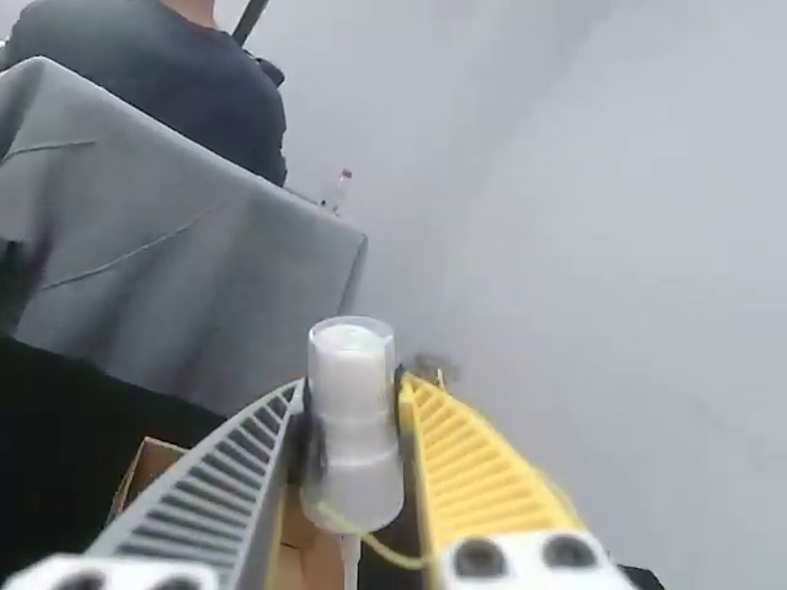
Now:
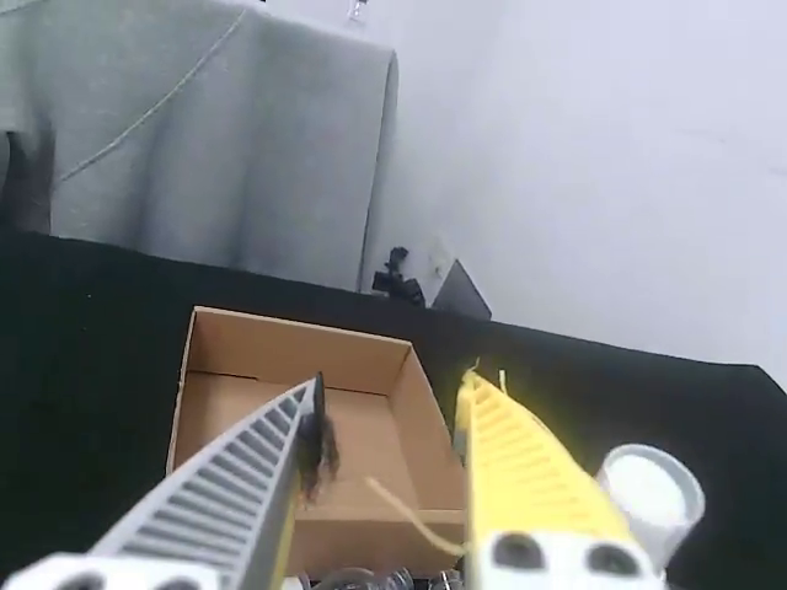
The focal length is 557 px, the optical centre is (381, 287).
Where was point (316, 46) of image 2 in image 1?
[300, 222]
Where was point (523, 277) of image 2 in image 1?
hidden
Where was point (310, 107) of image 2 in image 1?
[284, 268]
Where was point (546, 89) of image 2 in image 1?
[490, 282]
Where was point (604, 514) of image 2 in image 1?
on the gripper
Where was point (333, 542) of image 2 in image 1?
out of view
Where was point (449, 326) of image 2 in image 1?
hidden
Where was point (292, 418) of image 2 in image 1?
on the gripper
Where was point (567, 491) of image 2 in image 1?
on the gripper
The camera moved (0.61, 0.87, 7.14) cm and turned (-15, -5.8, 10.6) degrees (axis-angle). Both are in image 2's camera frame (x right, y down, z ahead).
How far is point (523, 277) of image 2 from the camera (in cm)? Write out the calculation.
Same point in image 1: hidden, so can't triangulate
Depth ≈ 128.7 cm
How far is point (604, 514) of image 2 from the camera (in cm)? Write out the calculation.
Same point in image 1: it moves with the camera, so can't triangulate
Depth ≈ 8.5 cm
